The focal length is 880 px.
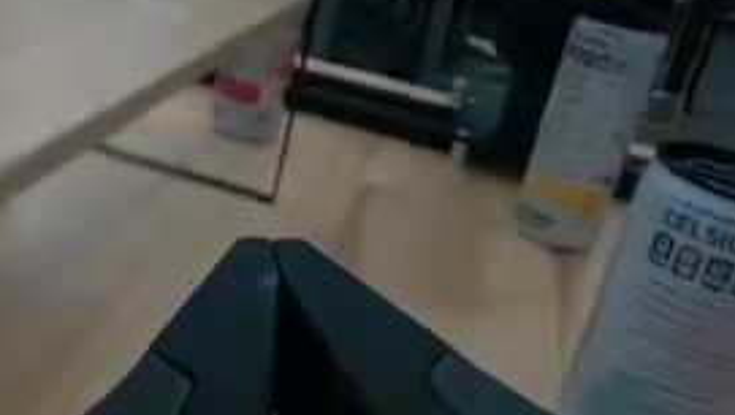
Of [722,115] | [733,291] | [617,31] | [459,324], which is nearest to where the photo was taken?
[733,291]

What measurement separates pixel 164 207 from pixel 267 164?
121 millimetres

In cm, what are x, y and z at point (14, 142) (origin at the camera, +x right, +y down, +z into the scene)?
(-9.8, -1.8, 23.2)

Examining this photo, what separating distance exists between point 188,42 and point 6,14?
7.7cm

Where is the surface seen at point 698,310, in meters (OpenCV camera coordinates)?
(0.104, 0.032, 0.312)

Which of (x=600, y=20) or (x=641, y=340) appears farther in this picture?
(x=600, y=20)

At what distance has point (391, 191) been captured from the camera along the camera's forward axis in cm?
65.9

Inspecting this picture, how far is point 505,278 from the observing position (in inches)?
22.52

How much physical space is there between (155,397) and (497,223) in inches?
23.46

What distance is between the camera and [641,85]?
0.600 meters

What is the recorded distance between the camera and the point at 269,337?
0.255 feet

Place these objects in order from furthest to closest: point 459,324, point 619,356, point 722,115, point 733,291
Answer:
1. point 722,115
2. point 459,324
3. point 619,356
4. point 733,291

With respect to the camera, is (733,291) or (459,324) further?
(459,324)

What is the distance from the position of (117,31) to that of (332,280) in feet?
0.965

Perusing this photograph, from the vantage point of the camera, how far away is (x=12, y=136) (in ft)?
0.766

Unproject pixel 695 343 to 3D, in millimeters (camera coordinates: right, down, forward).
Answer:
(104, 43, 317)

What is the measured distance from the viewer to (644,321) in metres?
0.321

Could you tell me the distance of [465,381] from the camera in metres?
0.073

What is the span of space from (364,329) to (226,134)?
61.4 centimetres

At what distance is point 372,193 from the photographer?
0.646m

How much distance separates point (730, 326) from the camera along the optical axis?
12.30 inches

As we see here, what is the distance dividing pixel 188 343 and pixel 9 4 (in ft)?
1.073

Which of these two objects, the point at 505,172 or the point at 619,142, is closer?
the point at 619,142
